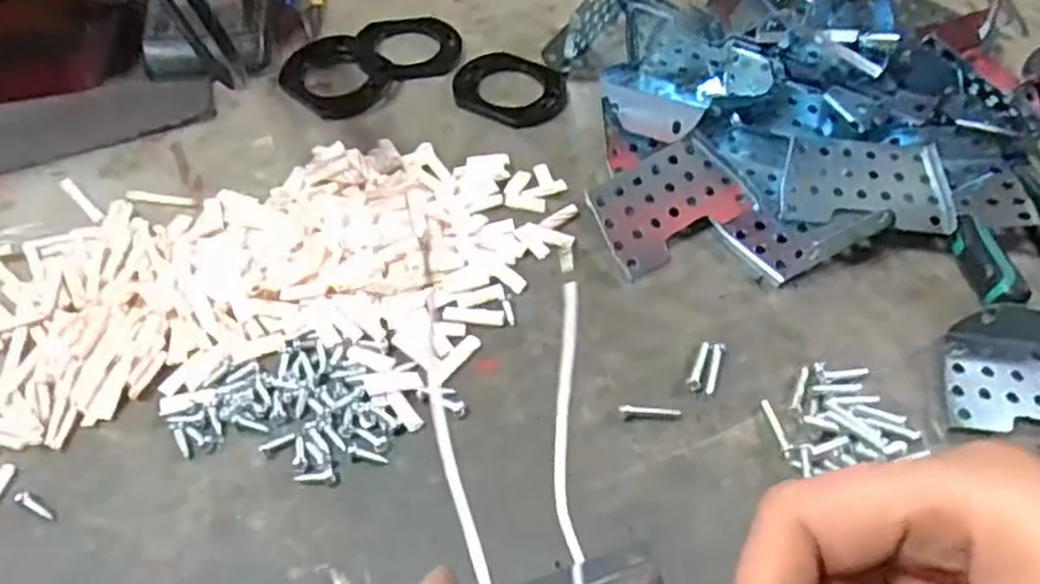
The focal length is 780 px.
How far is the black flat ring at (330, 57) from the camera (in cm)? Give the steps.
Opposite edges: (300, 47), (371, 107)
Actual size ≈ 4.9 cm
Size in the image = √((371 - 300)² + (107 - 47)²) = 93 px
Depth = focal length · actual size / size in the image = 780 · 4.9 / 93 = 41.1 cm
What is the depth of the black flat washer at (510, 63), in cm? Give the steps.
Opposite edges: (456, 72), (563, 108)
Actual size ≈ 5.9 cm
Size in the image = √((563 - 456)² + (108 - 72)²) = 113 px
Depth = focal length · actual size / size in the image = 780 · 5.9 / 113 = 40.7 cm
